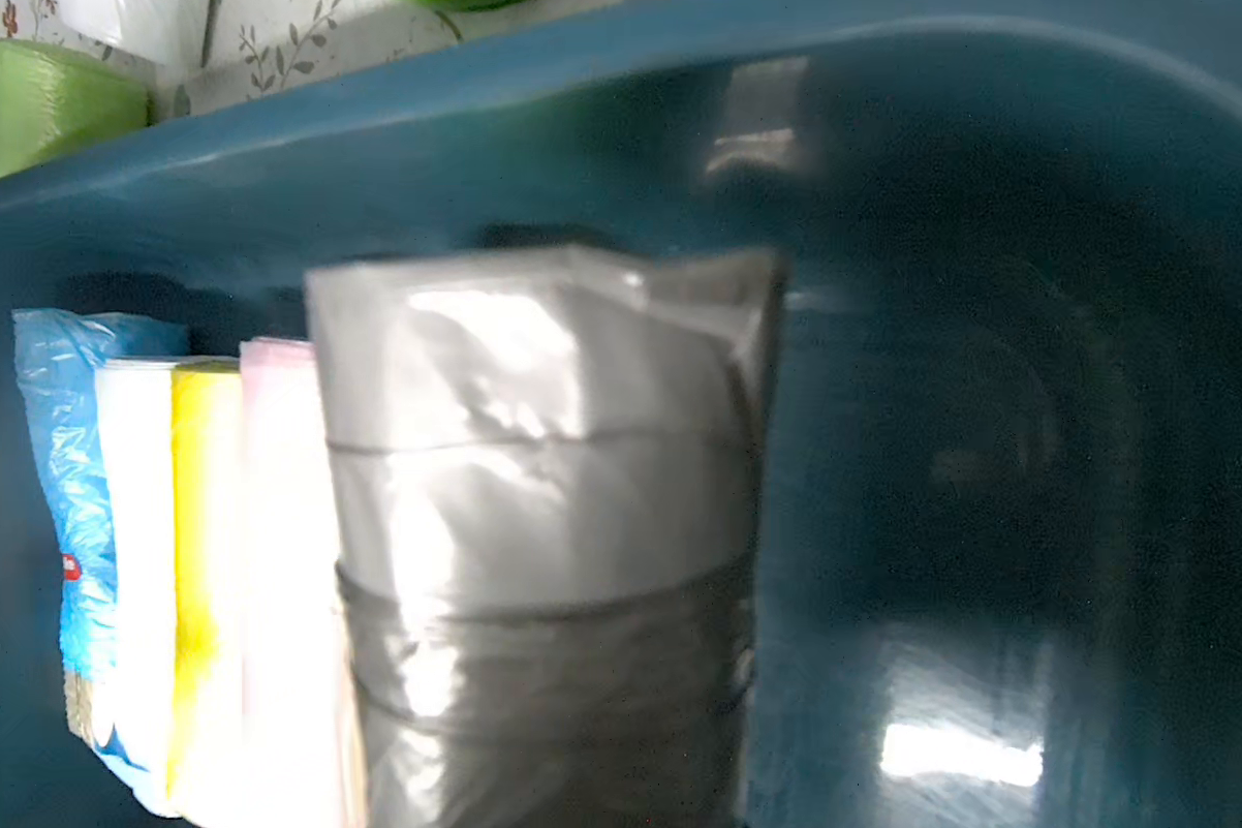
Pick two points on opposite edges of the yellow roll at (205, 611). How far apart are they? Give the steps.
True span ≈ 13.1 cm
Opposite edges: (204, 827), (208, 360)
Apparent span = sqrt((208 - 204)^2 + (827 - 360)^2) = 467 px
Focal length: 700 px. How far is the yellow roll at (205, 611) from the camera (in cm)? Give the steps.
Distance from the camera = focal length * true span / apparent span = 700 * 13.1 / 467 = 19.6 cm
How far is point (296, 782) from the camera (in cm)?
17.2
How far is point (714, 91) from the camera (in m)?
0.082
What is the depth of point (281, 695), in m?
0.171
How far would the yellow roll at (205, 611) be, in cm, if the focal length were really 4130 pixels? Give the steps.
Distance from the camera = focal length * true span / apparent span = 4130 * 13.1 / 467 = 115.9 cm
